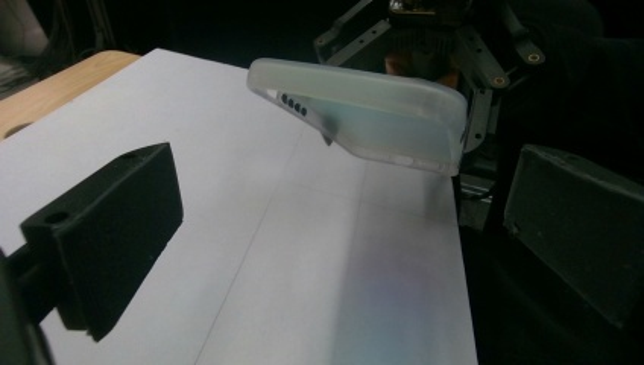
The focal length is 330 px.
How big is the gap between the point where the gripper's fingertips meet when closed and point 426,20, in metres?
0.143

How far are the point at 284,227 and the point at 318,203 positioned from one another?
50mm

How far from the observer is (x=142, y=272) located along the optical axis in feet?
0.242

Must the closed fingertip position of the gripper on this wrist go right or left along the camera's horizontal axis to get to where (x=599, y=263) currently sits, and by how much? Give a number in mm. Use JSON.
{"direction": "right", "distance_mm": 51}

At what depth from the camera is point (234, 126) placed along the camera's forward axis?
433 mm

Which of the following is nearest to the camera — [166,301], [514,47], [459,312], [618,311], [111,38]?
[618,311]

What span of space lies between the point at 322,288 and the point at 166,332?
12.3cm

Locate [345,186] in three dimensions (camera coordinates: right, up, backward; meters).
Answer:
(0.027, -0.004, -0.379)

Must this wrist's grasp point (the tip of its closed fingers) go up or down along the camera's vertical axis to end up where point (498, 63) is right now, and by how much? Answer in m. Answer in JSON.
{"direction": "up", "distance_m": 0.064}

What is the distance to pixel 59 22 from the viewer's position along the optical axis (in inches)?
58.93

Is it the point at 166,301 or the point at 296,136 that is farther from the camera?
the point at 296,136

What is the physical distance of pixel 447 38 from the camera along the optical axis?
19.9 cm

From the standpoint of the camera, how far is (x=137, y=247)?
0.072 meters

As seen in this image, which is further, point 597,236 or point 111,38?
point 111,38

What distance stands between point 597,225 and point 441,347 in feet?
0.755

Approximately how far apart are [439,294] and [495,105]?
0.185 metres

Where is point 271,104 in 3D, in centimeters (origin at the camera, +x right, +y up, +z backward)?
(-7.5, 11.6, -48.6)

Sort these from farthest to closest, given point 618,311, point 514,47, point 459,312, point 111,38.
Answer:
point 111,38
point 459,312
point 514,47
point 618,311

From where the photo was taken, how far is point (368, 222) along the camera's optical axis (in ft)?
1.127

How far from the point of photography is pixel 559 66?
0.293 meters

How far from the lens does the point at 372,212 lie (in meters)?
0.356

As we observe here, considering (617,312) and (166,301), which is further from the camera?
(166,301)

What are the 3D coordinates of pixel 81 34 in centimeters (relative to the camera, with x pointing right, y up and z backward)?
(-112.3, 69.1, -152.3)

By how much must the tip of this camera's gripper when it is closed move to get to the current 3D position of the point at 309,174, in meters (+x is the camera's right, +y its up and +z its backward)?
(-0.020, 0.005, -0.278)

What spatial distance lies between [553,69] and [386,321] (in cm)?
26.7

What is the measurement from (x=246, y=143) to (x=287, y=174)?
0.238 ft

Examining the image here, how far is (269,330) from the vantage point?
24.8 cm
